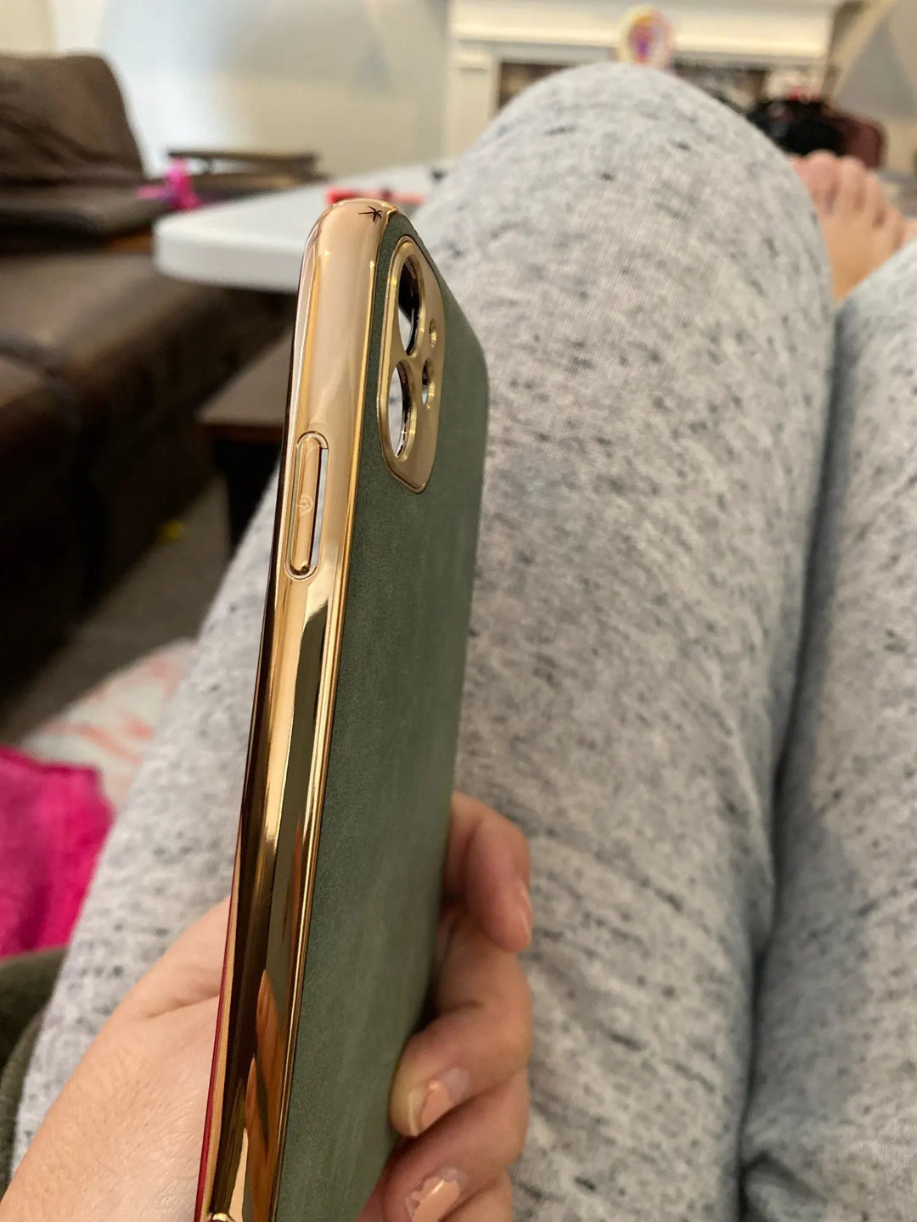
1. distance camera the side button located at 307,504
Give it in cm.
The camera is 15.7 centimetres from the side button located at 307,504.
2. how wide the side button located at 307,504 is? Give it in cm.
About 0.4 centimetres.
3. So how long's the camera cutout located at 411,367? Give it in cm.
3.4 centimetres or so.
